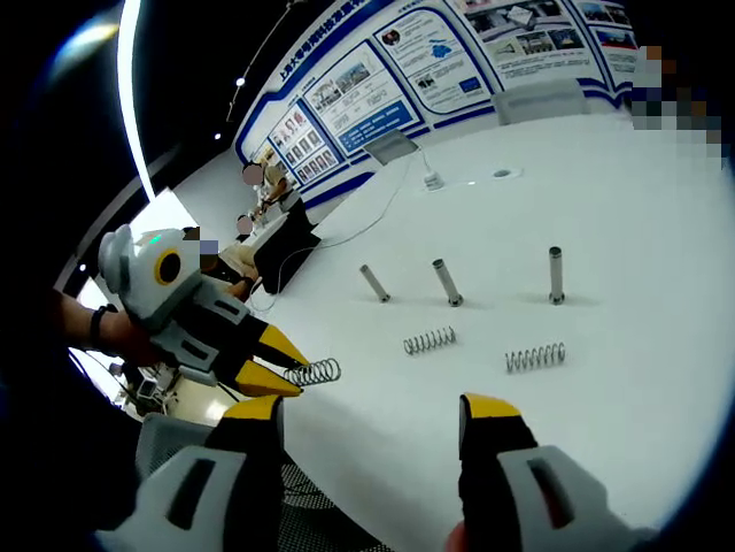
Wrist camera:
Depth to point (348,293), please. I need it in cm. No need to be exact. 40 cm or so.
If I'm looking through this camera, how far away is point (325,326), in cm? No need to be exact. Point (325,326) sits about 37 cm away.
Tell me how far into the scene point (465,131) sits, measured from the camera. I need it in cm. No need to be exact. Point (465,131) sits about 177 cm away.
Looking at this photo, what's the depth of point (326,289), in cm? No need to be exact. It's roughly 46 cm from the lens.
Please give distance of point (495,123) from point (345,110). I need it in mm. Just about 1610 mm.
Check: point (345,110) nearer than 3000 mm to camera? yes
